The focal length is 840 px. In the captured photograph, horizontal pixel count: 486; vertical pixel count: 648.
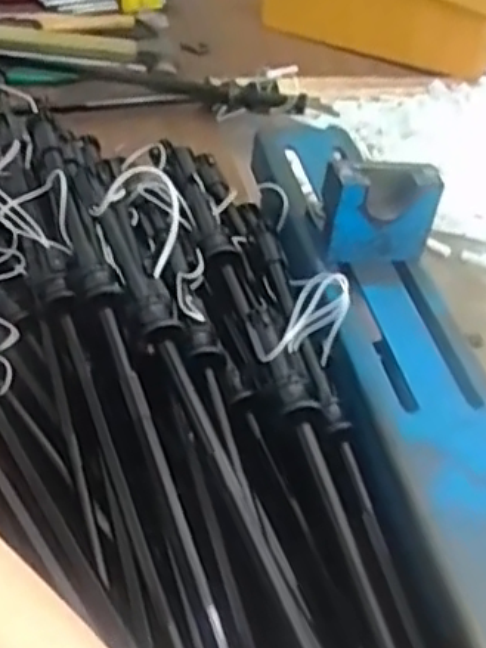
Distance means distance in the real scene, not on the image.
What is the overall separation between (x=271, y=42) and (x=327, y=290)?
657 millimetres

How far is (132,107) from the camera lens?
0.854 meters

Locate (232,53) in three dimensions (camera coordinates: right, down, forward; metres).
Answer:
(-0.012, -0.317, 0.991)

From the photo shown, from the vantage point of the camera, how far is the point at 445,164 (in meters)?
0.827

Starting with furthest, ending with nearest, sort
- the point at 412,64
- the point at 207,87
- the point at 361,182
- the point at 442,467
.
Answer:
the point at 412,64
the point at 207,87
the point at 361,182
the point at 442,467

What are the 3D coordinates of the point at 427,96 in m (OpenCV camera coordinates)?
(0.202, -0.248, 0.922)

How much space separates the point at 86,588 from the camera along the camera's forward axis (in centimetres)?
40.1

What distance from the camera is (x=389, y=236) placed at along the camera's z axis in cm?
53.1

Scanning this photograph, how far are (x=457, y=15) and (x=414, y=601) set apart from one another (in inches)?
29.40

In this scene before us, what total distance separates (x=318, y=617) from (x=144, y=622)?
0.273 ft

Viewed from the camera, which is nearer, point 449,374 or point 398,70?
point 449,374

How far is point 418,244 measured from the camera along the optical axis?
547mm

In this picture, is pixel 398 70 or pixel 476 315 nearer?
pixel 476 315

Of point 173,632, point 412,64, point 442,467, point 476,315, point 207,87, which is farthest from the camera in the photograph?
point 412,64

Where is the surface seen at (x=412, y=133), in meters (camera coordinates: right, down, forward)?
(0.175, -0.196, 0.869)

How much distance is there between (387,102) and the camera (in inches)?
35.58

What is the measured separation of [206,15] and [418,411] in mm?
740

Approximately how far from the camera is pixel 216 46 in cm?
99.4

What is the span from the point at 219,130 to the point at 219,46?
0.191 meters

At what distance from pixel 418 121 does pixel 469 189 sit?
0.130 metres

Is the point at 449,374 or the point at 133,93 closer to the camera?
the point at 449,374

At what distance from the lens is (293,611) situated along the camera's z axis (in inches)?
15.71

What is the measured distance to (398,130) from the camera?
86.9 cm
